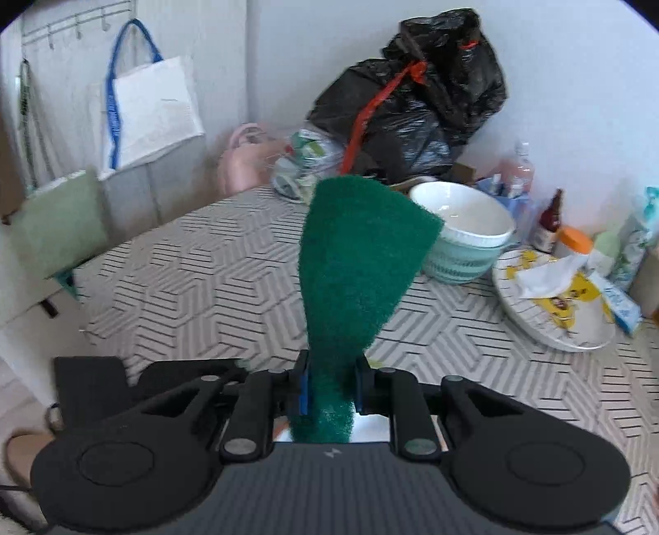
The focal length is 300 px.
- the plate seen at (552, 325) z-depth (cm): 31.8
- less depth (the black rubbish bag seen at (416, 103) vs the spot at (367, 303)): spot at (367, 303)
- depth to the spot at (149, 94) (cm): 56.4
